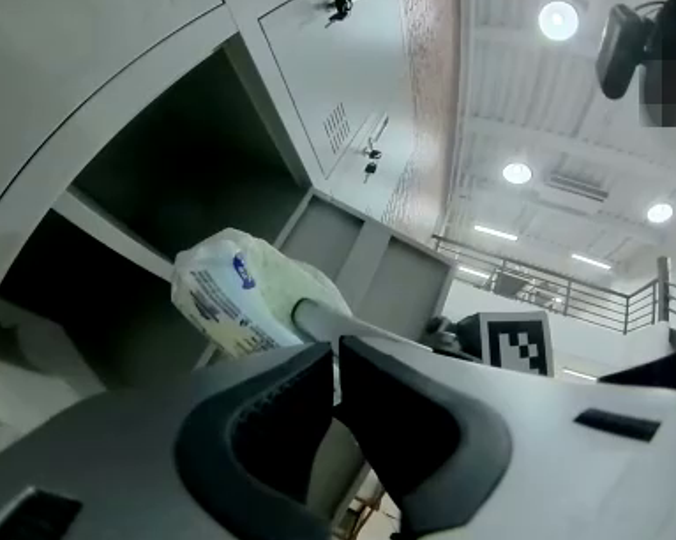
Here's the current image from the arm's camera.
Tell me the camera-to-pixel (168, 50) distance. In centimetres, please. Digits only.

14.4

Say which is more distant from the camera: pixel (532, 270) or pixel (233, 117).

pixel (532, 270)

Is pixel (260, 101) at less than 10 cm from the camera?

No

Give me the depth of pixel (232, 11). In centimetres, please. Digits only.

16.4

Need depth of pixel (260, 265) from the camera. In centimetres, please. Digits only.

19.9

